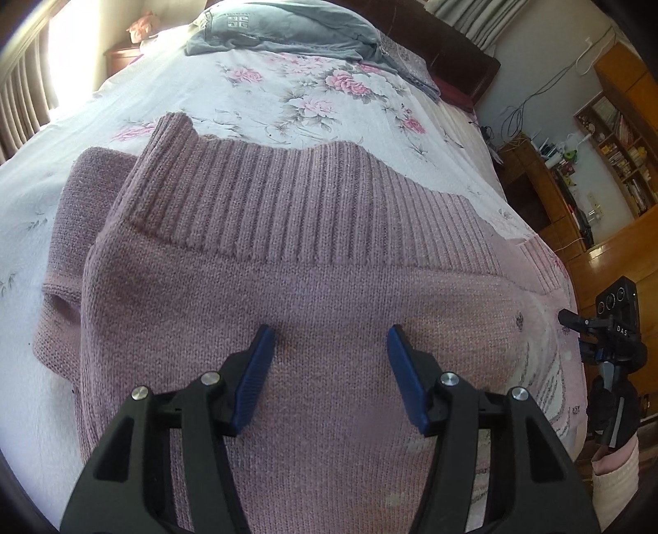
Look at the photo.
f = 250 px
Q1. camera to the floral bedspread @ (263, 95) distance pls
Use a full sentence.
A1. From the viewpoint of this photo, the floral bedspread @ (263, 95) is 500mm away.

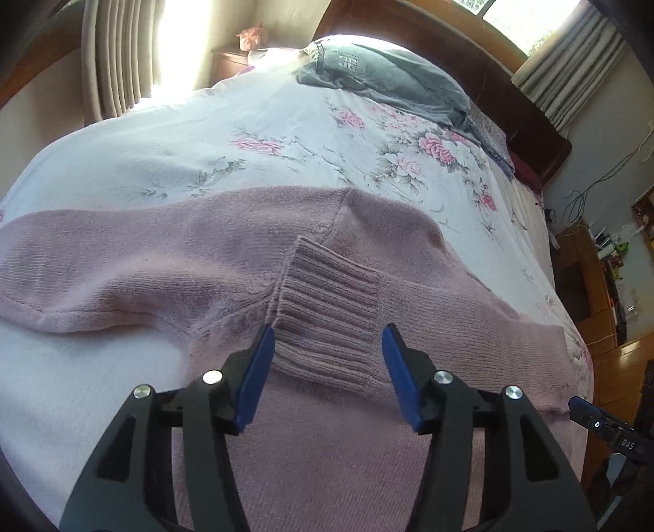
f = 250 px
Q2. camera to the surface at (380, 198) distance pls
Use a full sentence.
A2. From the viewpoint of this photo, the surface at (380, 198) is 224mm away.

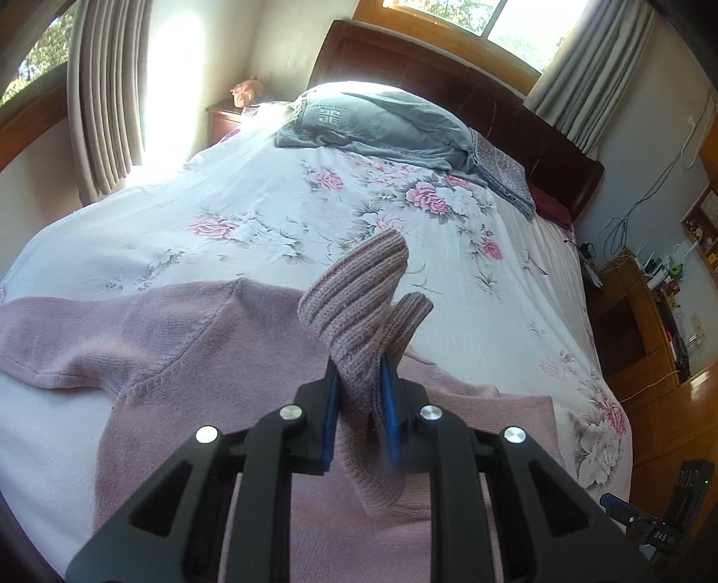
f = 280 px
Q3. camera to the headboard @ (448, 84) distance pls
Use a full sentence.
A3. From the viewpoint of this photo, the headboard @ (448, 84) is 1083mm away.

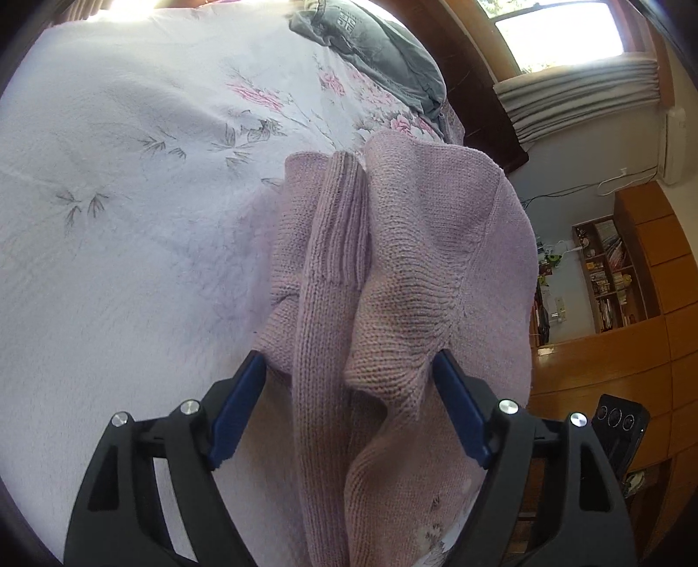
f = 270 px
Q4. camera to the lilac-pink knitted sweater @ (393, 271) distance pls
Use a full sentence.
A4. From the viewpoint of this photo, the lilac-pink knitted sweater @ (393, 271) is 110mm away.

